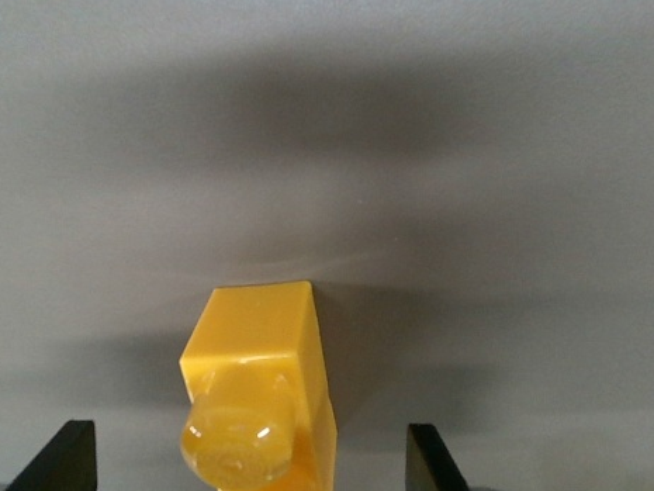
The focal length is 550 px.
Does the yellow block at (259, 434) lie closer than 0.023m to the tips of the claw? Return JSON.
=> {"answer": false}
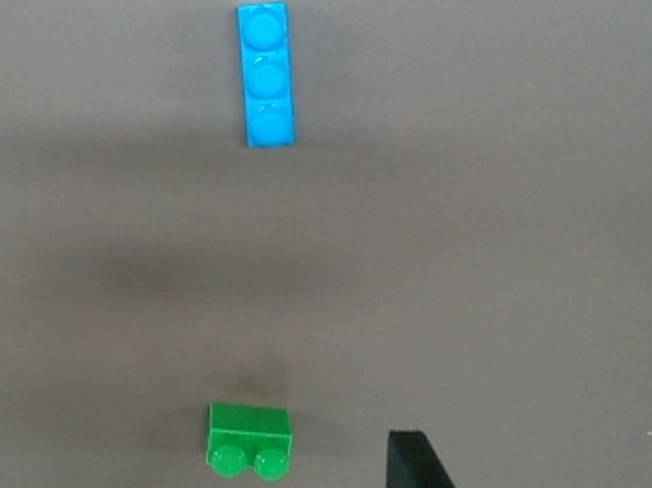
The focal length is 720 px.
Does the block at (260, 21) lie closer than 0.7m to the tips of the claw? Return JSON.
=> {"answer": true}
